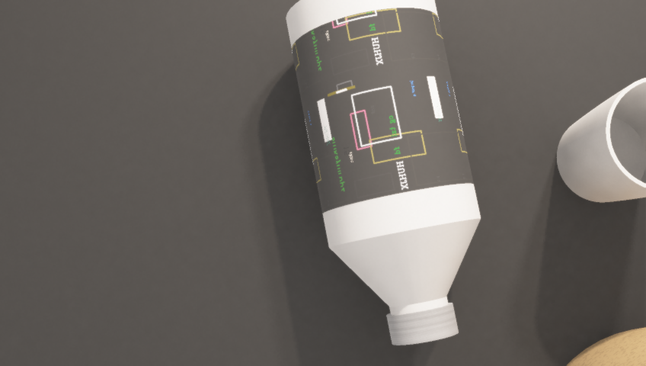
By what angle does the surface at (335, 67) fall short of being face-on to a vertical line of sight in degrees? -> 32
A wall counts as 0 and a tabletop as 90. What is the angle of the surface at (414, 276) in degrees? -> 55
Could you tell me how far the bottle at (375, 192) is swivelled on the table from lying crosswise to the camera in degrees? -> 79
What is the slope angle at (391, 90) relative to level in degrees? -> 4
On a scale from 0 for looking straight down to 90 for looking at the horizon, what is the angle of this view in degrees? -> 7
